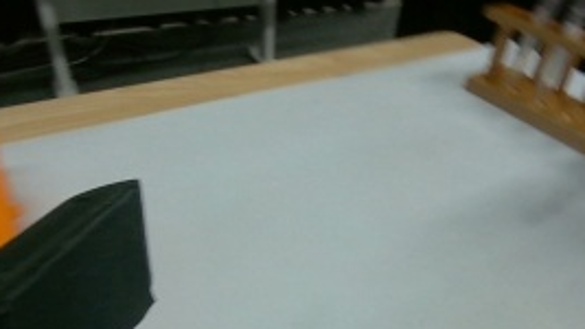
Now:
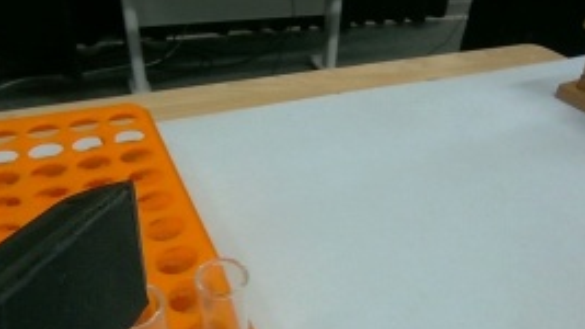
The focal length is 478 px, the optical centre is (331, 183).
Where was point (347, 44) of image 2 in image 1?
[286, 34]
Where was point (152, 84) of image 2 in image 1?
[80, 84]
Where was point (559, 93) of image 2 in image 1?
[469, 85]
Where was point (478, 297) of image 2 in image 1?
[360, 320]
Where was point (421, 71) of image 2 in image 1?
[333, 66]
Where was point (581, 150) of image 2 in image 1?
[486, 145]
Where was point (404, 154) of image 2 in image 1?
[299, 162]
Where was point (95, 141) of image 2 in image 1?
out of view
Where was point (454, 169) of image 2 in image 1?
[351, 176]
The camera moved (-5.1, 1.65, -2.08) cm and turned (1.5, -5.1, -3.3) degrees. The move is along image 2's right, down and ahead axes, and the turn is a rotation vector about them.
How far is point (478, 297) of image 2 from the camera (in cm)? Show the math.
Same point in image 1: (360, 320)
Lens distortion: small
Corrected for the turn = (360, 320) rotated by (-1.5, 5.1, 3.3) degrees = (395, 338)
Shift in x = 395 - 478 = -83 px
Pixels from centre = 395 - 331 = 64 px
Depth = (focal length * move right - pixels from centre * move ahead) / shift = (478 * (-5.1) - 64 * (-2.08)) / (-83) = (-2437.8 - (-133.12)) / (-83) = -2304.68 / (-83) = 27.8 cm
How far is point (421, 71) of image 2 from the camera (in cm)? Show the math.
Same point in image 1: (333, 66)
Lens distortion: small
Corrected for the turn = (333, 66) rotated by (-1.5, 5.1, 3.3) degrees = (382, 80)
Shift in x = 382 - 421 = -39 px
Pixels from centre = 382 - 331 = 51 px
Depth = (focal length * move right - pixels from centre * move ahead) / shift = (478 * (-5.1) - 51 * (-2.08)) / (-39) = (-2437.8 - (-106.08)) / (-39) = -2331.72 / (-39) = 59.8 cm
